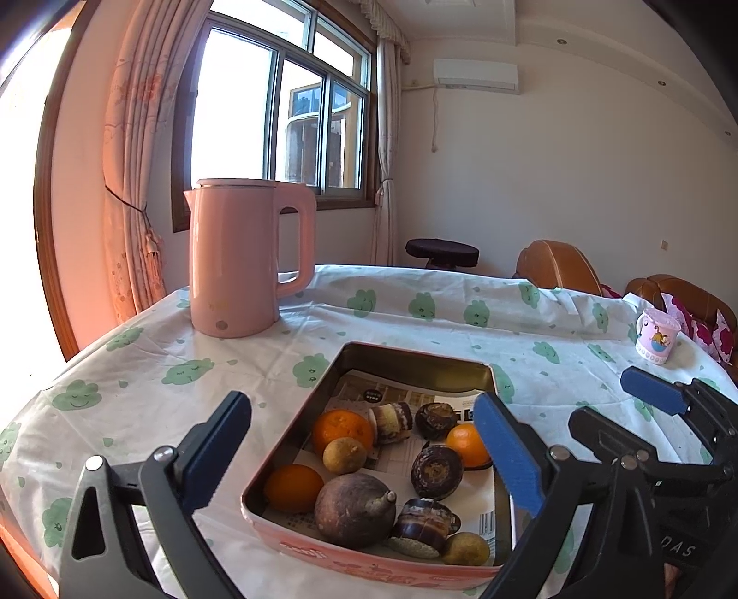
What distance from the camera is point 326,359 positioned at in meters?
0.328

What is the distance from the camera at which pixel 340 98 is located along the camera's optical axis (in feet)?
5.554

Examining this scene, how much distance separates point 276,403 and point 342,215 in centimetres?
186.0

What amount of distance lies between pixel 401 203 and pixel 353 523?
8.747ft

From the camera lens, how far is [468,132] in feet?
6.564

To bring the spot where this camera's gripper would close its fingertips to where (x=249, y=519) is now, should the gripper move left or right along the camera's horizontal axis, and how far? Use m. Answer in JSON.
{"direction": "left", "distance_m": 0.057}

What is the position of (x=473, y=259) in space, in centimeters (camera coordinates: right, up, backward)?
(85.2, 42.6, -199.2)

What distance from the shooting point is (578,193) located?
1.746 metres

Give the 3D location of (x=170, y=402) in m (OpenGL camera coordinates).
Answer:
(-0.193, -0.088, -0.229)

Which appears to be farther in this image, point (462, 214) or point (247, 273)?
point (462, 214)

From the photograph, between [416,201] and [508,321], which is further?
[416,201]

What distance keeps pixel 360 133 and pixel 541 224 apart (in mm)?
1734

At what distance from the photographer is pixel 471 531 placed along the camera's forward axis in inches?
5.38

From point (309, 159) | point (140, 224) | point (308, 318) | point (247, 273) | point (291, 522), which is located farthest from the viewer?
point (309, 159)

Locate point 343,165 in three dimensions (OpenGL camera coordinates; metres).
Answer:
(-0.137, 1.196, -2.018)

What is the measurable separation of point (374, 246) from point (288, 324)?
2.124 m

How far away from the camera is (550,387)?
0.917 feet

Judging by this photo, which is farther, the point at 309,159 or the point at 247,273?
the point at 309,159

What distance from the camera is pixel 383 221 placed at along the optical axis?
231.0 centimetres

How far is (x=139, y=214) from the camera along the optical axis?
0.619m

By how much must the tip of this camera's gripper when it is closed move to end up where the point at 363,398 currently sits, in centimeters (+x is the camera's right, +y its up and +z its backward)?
(0.3, -4.7, -13.7)

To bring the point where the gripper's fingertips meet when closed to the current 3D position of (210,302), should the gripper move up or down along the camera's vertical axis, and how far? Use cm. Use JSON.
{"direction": "up", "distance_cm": 5.2}

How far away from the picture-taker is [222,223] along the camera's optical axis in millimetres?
311

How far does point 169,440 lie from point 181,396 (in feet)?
0.203

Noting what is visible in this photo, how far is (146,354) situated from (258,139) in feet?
4.422

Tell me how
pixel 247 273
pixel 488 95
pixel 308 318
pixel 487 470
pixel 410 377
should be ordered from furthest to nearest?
pixel 488 95 > pixel 308 318 > pixel 247 273 > pixel 410 377 > pixel 487 470

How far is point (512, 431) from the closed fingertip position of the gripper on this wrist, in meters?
0.073
